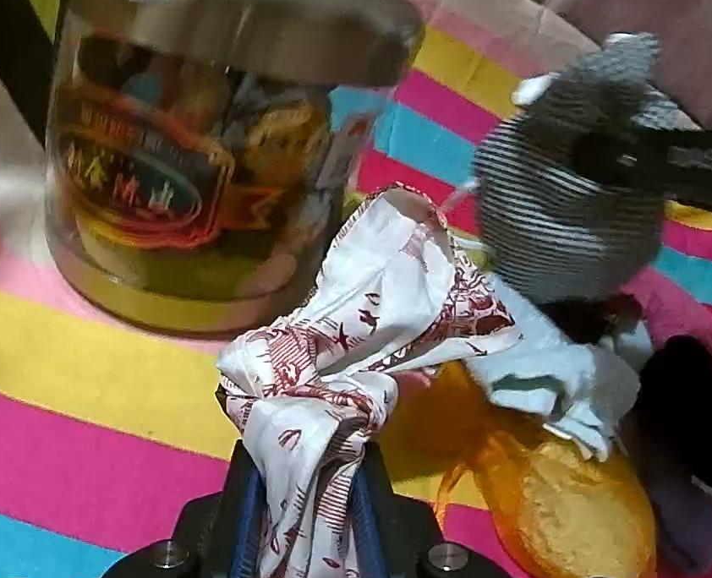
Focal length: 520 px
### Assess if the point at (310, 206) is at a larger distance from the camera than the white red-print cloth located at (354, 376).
Yes.

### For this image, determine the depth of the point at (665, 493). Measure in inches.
I'd estimate 8.5 inches.

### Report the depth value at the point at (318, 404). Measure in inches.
I'd say 4.2 inches.

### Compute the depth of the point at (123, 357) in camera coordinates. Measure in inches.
The point at (123, 357) sits about 7.3 inches away.

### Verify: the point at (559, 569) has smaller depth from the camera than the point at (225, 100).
No.

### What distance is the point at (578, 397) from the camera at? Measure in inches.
Around 8.3 inches.

